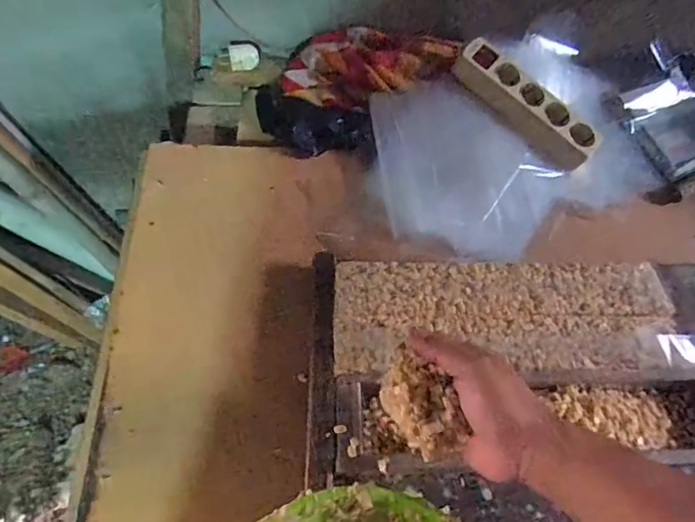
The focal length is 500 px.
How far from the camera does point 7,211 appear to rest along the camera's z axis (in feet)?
3.602

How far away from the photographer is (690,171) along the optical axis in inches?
28.52

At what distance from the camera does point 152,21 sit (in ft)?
2.592

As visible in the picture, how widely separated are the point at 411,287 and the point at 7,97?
84.1 cm

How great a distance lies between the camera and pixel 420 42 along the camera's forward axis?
0.757 m

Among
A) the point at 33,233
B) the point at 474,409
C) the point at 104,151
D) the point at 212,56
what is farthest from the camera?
the point at 33,233

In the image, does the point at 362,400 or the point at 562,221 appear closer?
the point at 362,400

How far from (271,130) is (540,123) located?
1.227 ft

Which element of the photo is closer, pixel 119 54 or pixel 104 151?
pixel 119 54

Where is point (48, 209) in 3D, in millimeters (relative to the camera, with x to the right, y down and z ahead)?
(-594, -102, 996)

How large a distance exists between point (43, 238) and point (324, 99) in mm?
815

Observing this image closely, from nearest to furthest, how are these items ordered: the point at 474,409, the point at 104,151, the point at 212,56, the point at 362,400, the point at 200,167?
1. the point at 474,409
2. the point at 362,400
3. the point at 200,167
4. the point at 212,56
5. the point at 104,151

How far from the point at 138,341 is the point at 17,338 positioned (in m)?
1.229

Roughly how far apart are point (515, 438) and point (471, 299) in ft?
0.707

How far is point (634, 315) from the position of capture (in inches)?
21.65

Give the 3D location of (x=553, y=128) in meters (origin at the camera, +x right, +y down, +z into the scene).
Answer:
(0.284, -0.182, 0.690)

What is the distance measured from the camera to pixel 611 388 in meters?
0.518

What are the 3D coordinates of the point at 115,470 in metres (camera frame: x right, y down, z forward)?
(-0.219, 0.198, 0.474)

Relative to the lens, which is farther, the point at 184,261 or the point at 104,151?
the point at 104,151

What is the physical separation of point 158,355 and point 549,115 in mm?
602

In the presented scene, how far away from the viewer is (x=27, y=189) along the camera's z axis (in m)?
0.954

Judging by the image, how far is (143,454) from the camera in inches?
19.01

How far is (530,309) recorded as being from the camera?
1.786ft
